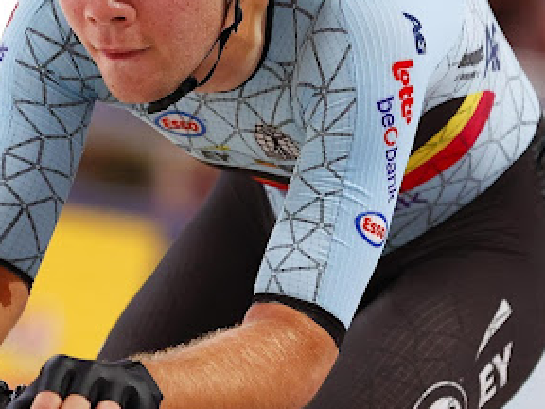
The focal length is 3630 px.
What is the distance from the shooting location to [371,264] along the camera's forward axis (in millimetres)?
5265

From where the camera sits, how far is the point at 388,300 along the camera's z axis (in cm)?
615

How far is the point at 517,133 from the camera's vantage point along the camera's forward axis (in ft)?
21.2

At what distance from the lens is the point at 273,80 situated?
18.5 ft

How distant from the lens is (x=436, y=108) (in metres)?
6.02

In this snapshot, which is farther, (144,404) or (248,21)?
(248,21)

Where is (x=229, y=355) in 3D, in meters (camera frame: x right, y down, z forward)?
(-0.06, 0.20, 4.85)

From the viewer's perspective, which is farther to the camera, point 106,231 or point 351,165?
point 106,231

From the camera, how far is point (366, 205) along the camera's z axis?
5.23 m

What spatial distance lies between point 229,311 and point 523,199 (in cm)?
57

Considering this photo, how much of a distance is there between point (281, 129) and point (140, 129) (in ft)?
25.6

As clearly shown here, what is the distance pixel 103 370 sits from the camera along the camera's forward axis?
436 centimetres

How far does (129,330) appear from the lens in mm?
6569

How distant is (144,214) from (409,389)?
7.95m

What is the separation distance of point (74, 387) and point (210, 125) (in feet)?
5.53

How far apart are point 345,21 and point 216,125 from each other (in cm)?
55

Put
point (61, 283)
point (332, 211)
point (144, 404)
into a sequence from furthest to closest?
1. point (61, 283)
2. point (332, 211)
3. point (144, 404)

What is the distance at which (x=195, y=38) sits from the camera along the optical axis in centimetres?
530

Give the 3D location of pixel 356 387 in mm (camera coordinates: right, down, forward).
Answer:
(133, 289, 5764)

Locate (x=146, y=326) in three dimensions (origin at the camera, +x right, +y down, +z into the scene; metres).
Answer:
(-0.23, 0.22, 6.53)

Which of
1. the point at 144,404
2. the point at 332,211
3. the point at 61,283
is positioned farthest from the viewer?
the point at 61,283

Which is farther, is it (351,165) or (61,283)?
(61,283)

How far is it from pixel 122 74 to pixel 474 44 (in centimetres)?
93
